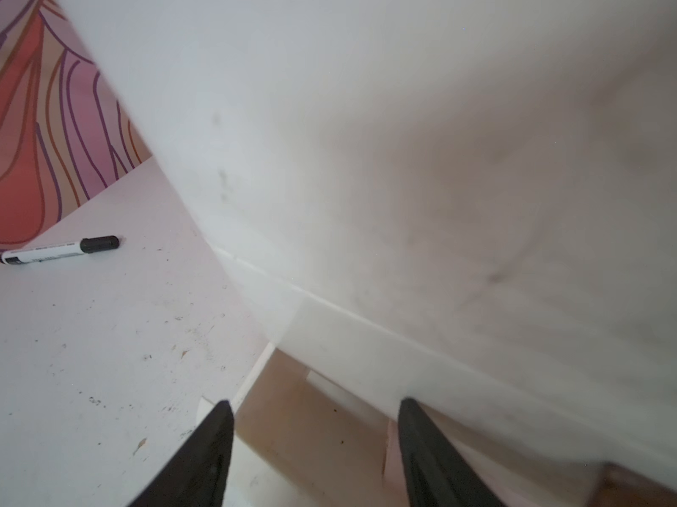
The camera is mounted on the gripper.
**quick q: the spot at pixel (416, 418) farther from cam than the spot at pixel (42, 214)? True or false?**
false

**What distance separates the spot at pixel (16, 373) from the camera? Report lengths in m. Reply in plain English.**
From the viewpoint of this photo, the spot at pixel (16, 373) is 0.233 m away.

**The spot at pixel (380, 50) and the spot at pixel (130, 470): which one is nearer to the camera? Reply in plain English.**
Looking at the spot at pixel (380, 50) and the spot at pixel (130, 470), the camera sits closer to the spot at pixel (380, 50).

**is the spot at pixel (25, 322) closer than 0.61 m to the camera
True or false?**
true

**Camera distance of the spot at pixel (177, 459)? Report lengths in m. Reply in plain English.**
The spot at pixel (177, 459) is at a depth of 0.065 m.

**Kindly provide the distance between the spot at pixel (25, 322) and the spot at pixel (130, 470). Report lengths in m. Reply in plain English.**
The spot at pixel (25, 322) and the spot at pixel (130, 470) are 0.208 m apart.

